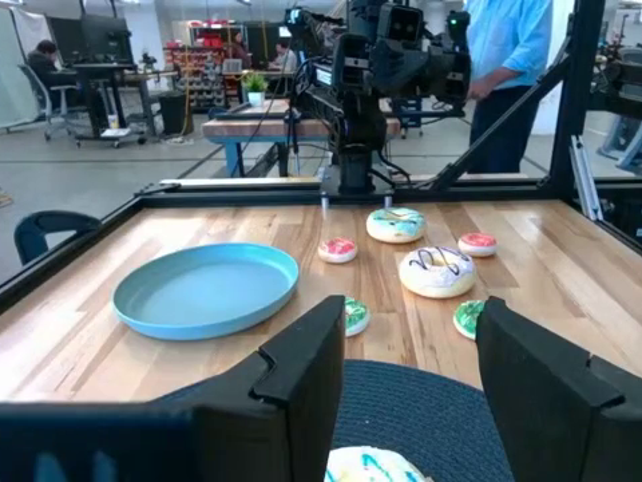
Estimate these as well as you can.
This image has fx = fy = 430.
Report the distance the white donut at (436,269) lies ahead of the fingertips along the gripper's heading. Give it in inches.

around 13.0 in

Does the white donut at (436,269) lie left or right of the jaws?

right

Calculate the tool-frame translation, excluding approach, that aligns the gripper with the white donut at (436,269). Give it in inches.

right by 2.0 in; down by 5.0 in

